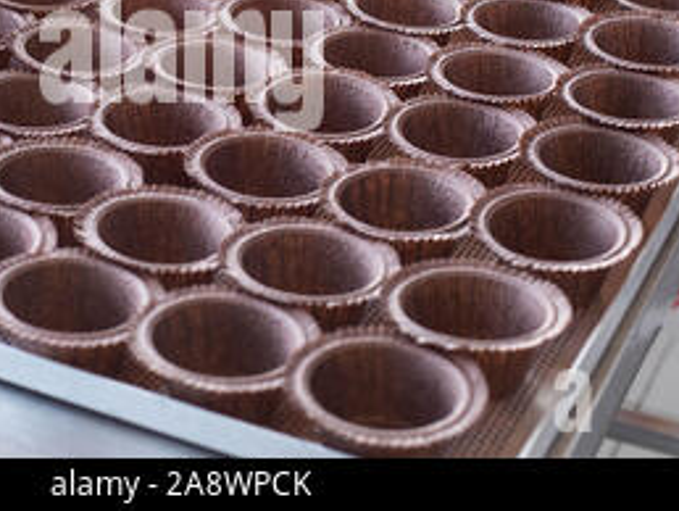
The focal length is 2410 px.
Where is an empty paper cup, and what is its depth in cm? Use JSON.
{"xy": [385, 393], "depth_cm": 87.8}
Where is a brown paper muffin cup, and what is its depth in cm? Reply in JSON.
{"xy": [219, 349], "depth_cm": 89.9}
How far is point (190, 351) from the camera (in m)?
0.897
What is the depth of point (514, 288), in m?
0.908
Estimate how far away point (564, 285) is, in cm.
91.8
